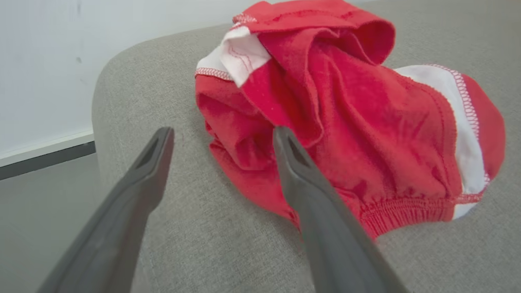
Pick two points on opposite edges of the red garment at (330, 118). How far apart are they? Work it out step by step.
Real size ≈ 18.1 cm
Edges: (222, 43), (466, 212)
Apparent size = √((466 − 222)² + (212 − 43)²) = 297 px
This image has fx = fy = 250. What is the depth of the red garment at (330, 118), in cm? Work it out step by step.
Distance from the camera = focal length × real size ÷ apparent size = 250 × 18.1 ÷ 297 = 15.2 cm
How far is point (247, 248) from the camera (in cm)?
14.8
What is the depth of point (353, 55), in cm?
15.8
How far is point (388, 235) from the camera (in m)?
0.148
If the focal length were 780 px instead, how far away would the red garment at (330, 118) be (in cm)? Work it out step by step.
Distance from the camera = focal length × real size ÷ apparent size = 780 × 18.1 ÷ 297 = 47.5 cm
